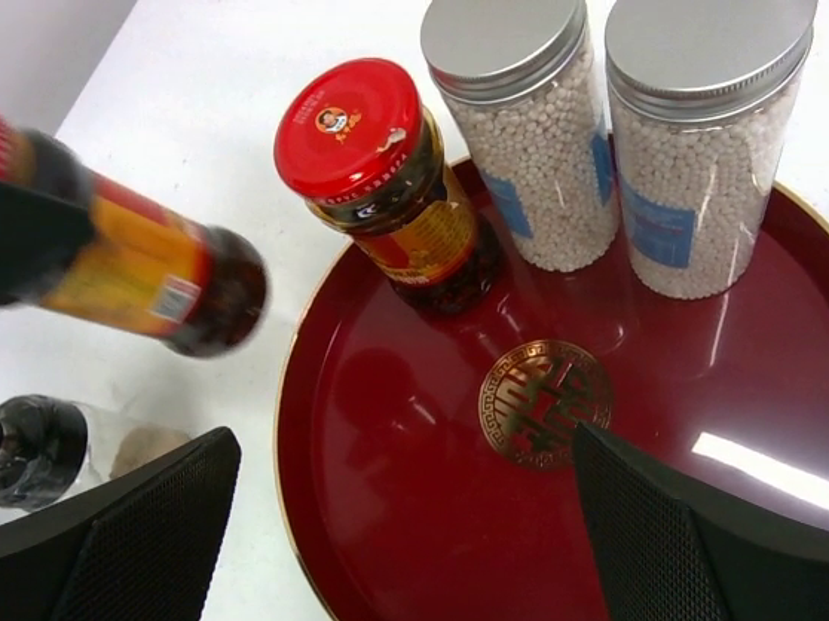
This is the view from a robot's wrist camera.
Fingertips to the round dark-red tray @ (437, 572): how far? Give it in inches. No need to be exact.
Measured from the fingertips, the round dark-red tray @ (437, 572) is 7 in away.
right of the claw: the red-lid sauce jar @ (138, 274)? Write 1 for yes and 0 for no.
0
Along the gripper's pointing direction, would the red-lid sauce jar @ (138, 274) lie beyond a 7 in advance? Write 1 for yes and 0 for no.
0
